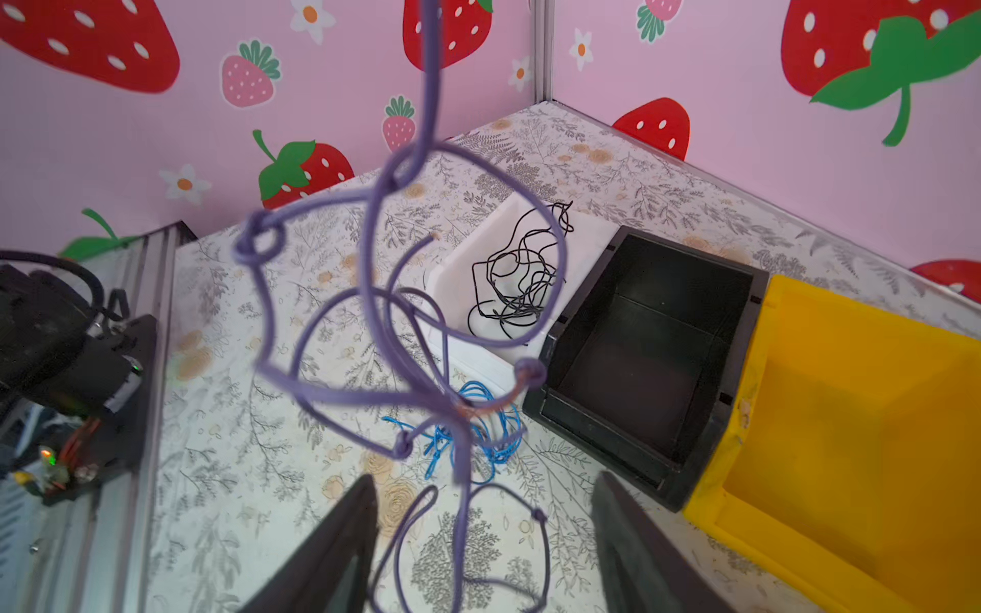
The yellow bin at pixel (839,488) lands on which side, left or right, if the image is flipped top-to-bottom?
right
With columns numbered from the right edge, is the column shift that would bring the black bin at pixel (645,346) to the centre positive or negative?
positive
